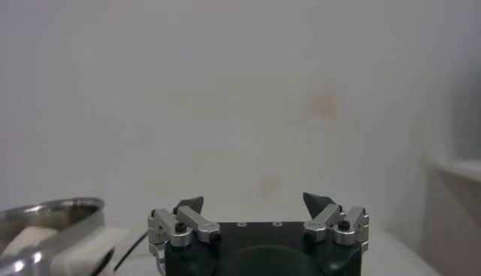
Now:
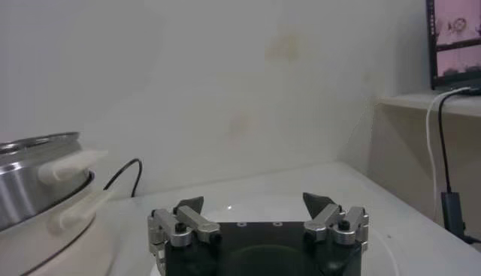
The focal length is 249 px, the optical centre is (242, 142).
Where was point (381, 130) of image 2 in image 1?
[437, 199]
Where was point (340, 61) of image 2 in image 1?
[384, 121]
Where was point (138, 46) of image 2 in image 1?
[171, 103]
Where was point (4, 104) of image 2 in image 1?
[45, 155]
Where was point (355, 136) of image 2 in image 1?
[405, 204]
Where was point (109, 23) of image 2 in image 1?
[146, 82]
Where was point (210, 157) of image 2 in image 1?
[237, 219]
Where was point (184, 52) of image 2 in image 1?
[216, 110]
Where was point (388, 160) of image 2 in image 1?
[447, 235]
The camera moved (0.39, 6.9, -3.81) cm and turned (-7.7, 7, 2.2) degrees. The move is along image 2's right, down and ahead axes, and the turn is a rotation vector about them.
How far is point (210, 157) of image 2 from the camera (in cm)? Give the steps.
Same point in image 1: (237, 219)
Lens distortion: small
With the camera's turn undone = (237, 219) rotated by (7.7, -7, -2.2) degrees = (209, 185)
Parallax in y = 185 - 157 = 28 px
Pixels from centre = 185 - 142 = 43 px
Depth = (focal length × move down - pixels from centre × move ahead) / parallax = (249 × 6.9 - 43 × (-3.81)) / 28 = (1718.1 - (-163.83)) / 28 = 1881.93 / 28 = 67.2 cm
